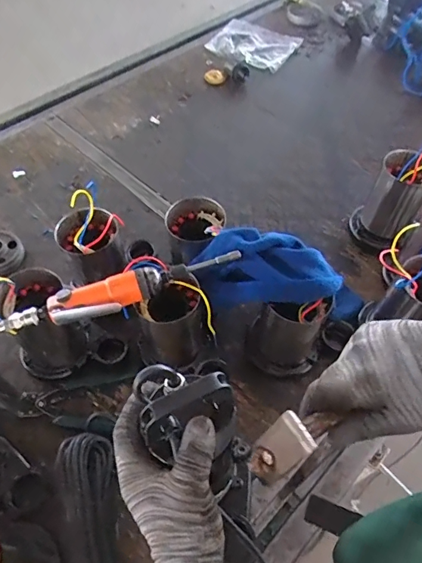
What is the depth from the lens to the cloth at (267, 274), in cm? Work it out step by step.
Edges: (198, 279), (359, 296)
Real size across the view ≈ 22.8 cm
Size in pixels = √((359 - 198)² + (296 - 279)²) = 162 px
Focal length ≈ 440 px
Depth = focal length × real size / size in pixels = 440 × 22.8 / 162 = 61.9 cm
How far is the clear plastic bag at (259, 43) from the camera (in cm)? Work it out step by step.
Edges: (204, 46), (303, 38)
Real size across the view ≈ 29.6 cm
Size in pixels = √((303 - 204)² + (46 - 38)²) = 99 px
Depth = focal length × real size / size in pixels = 440 × 29.6 / 99 = 131.6 cm
